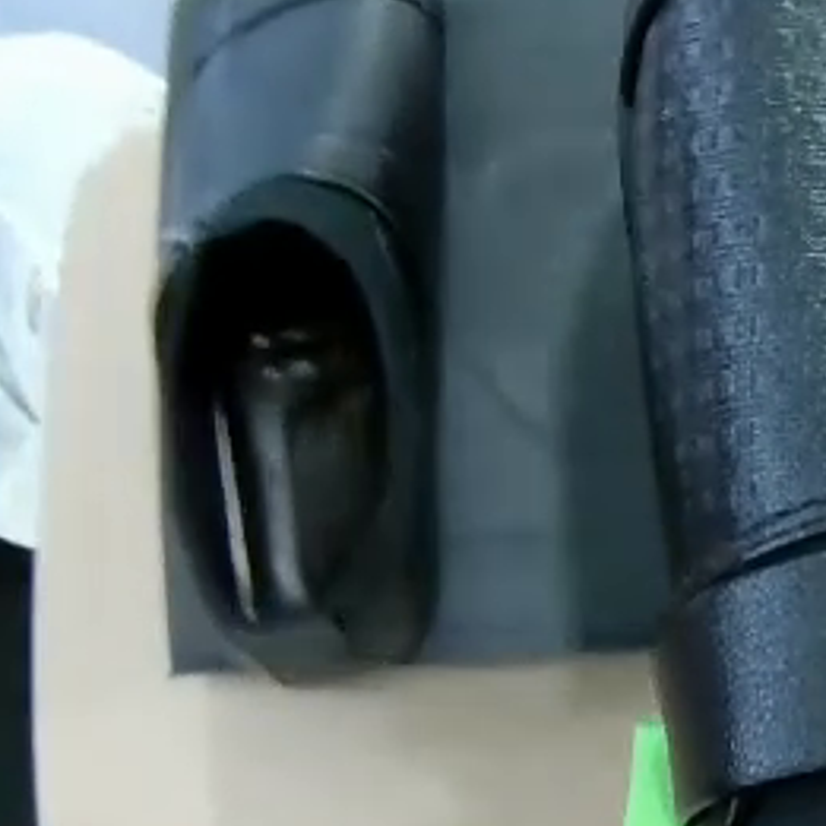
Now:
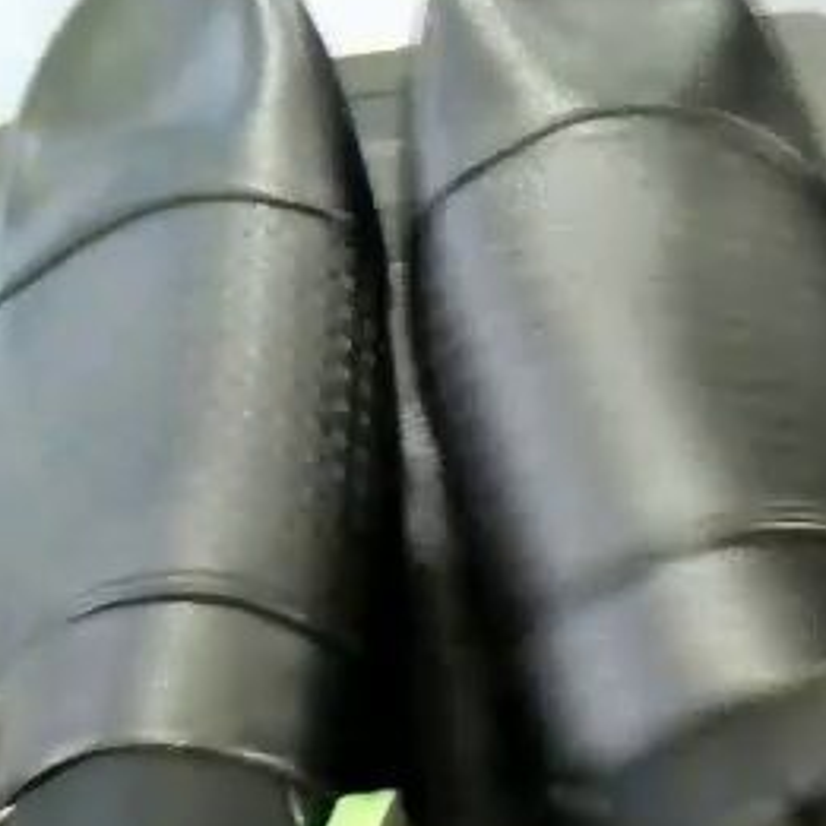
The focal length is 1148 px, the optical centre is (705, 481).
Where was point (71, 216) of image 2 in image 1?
out of view
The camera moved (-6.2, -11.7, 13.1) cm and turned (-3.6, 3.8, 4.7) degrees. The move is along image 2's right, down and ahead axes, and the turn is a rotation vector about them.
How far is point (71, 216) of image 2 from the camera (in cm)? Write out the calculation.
In image 1: out of view, so can't triangulate
Depth ≈ 18.1 cm
